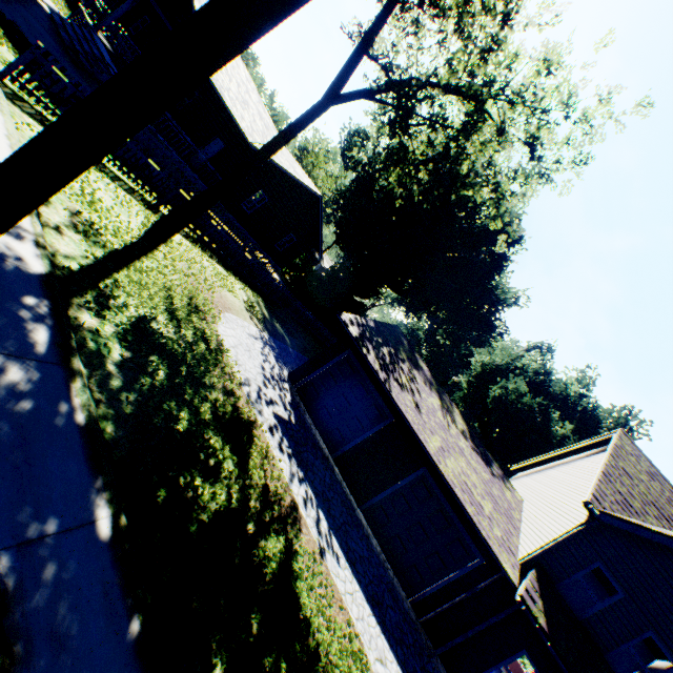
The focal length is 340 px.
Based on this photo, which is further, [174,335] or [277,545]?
[174,335]

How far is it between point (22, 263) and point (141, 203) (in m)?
7.31

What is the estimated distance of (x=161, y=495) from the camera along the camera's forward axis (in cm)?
498

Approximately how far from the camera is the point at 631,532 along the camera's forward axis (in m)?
10.7

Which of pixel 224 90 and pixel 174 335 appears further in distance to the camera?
pixel 224 90

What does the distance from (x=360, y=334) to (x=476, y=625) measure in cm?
1063

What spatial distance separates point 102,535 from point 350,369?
11077 millimetres

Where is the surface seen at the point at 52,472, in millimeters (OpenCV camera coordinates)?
(-3201, 1533, 3787)

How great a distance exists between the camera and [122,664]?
3316mm

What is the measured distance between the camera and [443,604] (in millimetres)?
11461

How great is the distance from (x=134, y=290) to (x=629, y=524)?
51.1 feet

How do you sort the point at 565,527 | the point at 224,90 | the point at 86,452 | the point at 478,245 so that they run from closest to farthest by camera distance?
the point at 86,452 < the point at 565,527 < the point at 224,90 < the point at 478,245

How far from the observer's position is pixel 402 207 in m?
35.6

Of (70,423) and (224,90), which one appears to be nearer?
(70,423)

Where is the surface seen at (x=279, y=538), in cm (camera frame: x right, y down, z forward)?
(-120, 425, 706)

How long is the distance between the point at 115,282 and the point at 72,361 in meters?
2.86

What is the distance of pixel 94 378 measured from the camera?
5.25 metres

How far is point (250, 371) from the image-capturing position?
37.2 feet

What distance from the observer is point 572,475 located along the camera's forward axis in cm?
1519

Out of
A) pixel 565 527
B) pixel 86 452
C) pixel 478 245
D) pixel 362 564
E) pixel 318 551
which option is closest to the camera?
pixel 86 452

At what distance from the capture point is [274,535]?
703 centimetres

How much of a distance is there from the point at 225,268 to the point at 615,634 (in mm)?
19617

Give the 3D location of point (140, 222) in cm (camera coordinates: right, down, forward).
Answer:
(-615, -358, 1055)
